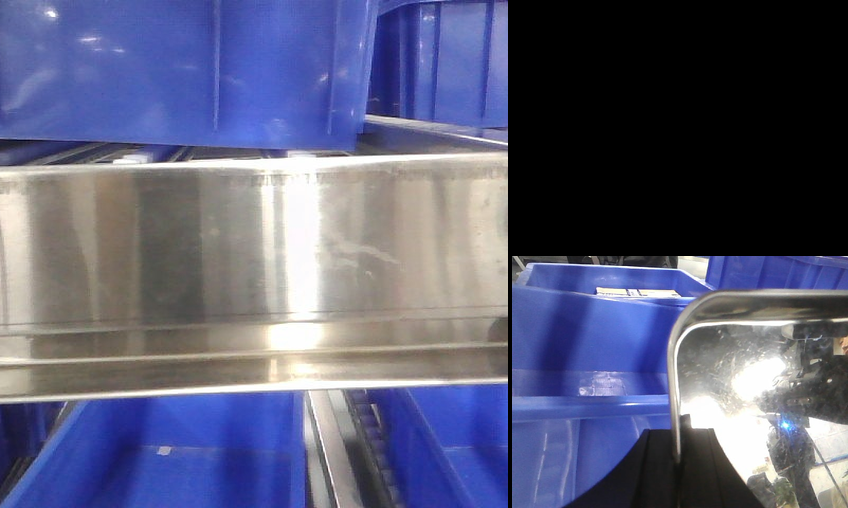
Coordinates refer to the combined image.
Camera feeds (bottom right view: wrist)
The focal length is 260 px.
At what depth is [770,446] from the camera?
0.588 ft

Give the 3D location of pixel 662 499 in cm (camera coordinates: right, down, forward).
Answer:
(-0.3, 3.8, 7.7)

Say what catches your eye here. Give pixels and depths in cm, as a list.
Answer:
- silver tray (737,376): 16.7 cm

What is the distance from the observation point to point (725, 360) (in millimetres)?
162

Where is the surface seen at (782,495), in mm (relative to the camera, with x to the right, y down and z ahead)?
(79, 89, 189)

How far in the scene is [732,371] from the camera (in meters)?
0.165

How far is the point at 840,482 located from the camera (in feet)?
0.645

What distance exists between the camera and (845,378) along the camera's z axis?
0.188 metres

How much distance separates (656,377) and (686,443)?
483 mm

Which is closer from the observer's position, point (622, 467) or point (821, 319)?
point (622, 467)

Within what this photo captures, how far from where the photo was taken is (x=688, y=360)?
15.5cm

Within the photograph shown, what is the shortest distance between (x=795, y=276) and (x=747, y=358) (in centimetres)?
49.4

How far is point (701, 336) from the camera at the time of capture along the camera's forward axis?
0.156 meters

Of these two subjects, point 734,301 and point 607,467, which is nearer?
point 734,301

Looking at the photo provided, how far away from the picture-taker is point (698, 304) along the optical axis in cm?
13.9

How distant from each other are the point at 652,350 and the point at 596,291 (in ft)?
1.126

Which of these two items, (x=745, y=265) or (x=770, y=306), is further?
(x=745, y=265)

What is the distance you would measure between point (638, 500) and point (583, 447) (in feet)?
1.181
